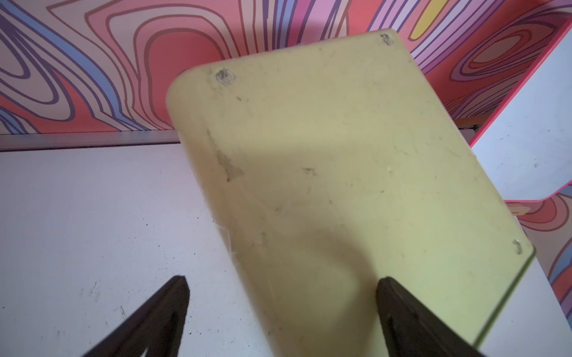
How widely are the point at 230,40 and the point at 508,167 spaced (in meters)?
0.475

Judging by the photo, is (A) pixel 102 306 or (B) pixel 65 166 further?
(B) pixel 65 166

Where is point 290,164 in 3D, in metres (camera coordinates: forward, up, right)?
(0.102, 0.006, 0.002)

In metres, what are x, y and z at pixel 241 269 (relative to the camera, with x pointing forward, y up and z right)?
(0.087, -0.039, -0.020)

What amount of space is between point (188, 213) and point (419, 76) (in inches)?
12.14

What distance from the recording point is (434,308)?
0.339 ft

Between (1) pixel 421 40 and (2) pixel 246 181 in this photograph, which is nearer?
(2) pixel 246 181

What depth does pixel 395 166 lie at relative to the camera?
0.398 ft

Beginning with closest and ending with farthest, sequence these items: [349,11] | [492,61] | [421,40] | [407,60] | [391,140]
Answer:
[391,140] → [407,60] → [349,11] → [421,40] → [492,61]

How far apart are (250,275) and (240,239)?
1.5 cm

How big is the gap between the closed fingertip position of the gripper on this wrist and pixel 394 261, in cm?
5.6

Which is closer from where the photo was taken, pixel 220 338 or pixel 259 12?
pixel 259 12

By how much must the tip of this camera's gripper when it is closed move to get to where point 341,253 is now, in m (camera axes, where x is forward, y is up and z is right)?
(0.000, 0.015, 0.026)

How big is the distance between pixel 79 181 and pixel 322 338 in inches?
13.90

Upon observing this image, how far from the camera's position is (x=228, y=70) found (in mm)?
108

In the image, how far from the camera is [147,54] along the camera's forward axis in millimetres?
224

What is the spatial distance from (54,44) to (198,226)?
23.5 centimetres

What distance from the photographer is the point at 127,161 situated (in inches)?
11.49

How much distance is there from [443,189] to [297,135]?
0.331ft

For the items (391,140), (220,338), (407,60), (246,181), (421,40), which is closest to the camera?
(246,181)

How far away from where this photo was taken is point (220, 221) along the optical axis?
0.090 meters

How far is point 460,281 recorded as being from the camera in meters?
0.113

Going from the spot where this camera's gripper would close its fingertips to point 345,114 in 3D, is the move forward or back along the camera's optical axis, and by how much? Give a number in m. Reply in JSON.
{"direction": "forward", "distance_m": 0.027}

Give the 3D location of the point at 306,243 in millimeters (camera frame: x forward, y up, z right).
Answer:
(93, -29, 9)

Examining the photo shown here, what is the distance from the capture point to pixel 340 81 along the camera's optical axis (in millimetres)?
129

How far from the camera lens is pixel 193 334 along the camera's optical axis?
25.0cm

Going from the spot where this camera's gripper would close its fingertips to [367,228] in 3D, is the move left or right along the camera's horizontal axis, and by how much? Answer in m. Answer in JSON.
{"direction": "right", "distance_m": 0.041}
